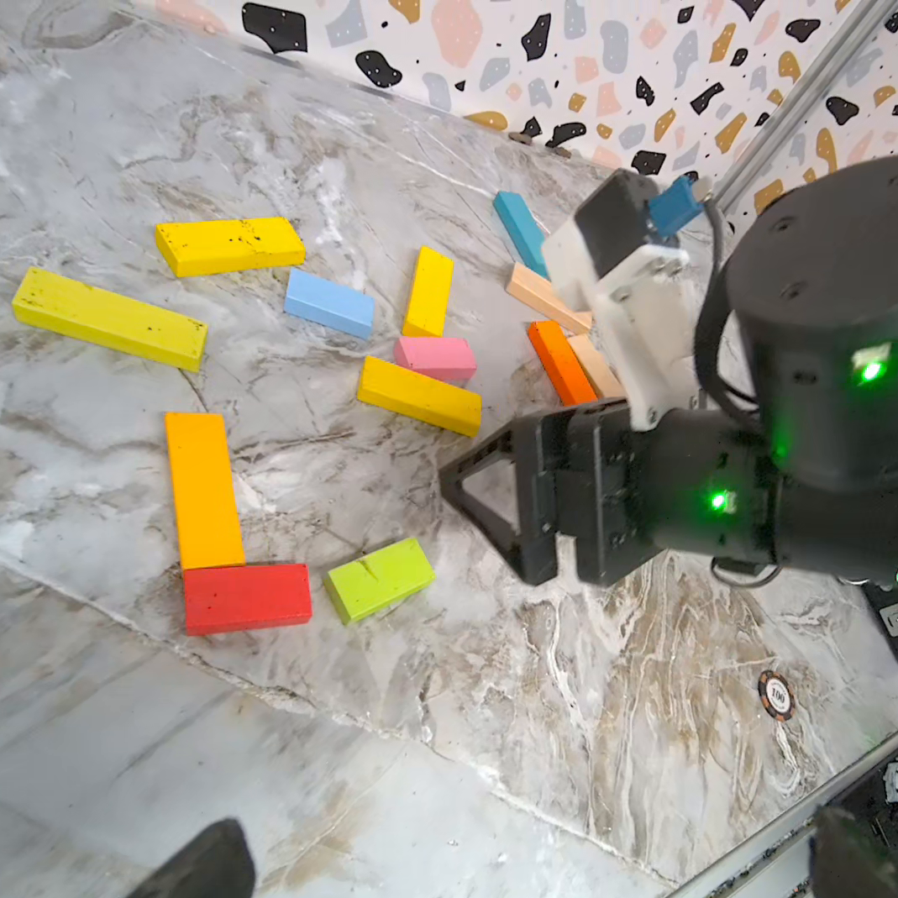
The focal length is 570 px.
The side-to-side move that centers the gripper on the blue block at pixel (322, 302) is 15 centimeters to the left.
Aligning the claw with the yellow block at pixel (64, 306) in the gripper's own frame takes 26 centimeters to the left and 5 centimeters up.
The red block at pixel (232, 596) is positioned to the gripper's left.
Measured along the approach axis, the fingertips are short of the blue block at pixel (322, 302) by 36 centimeters.
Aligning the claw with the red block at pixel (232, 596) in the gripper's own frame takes 15 centimeters to the left and 8 centimeters down.
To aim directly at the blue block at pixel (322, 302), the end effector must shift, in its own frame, up.
